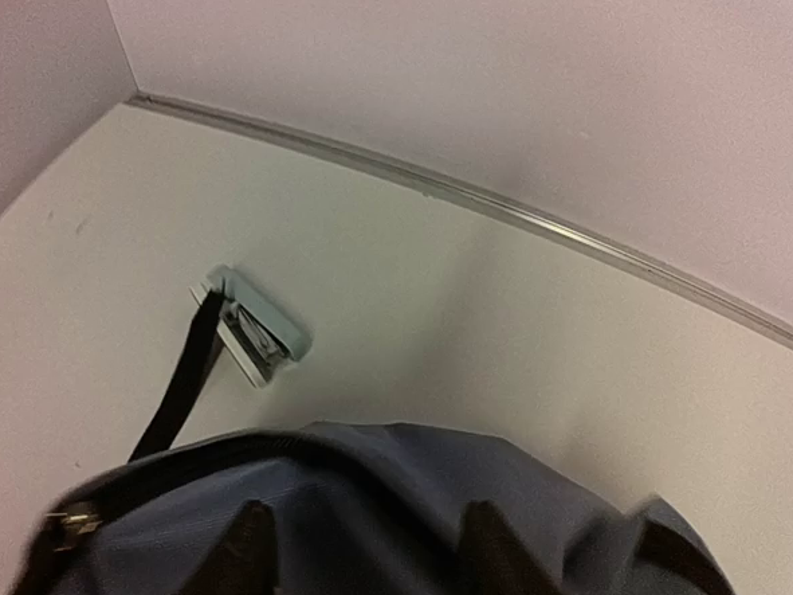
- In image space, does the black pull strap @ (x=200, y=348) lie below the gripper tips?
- No.
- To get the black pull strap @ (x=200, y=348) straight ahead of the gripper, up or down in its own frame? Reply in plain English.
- In the gripper's frame, the vertical direction toward the black pull strap @ (x=200, y=348) is down.
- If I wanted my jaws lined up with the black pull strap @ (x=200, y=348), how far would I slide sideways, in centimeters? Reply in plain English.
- The sideways correction needed to align the end effector with the black pull strap @ (x=200, y=348) is 14.6 centimeters left.
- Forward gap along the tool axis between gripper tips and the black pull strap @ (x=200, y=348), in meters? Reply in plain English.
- Along the gripper's pointing direction, the black pull strap @ (x=200, y=348) lies ahead of the fingertips by 0.231 meters.
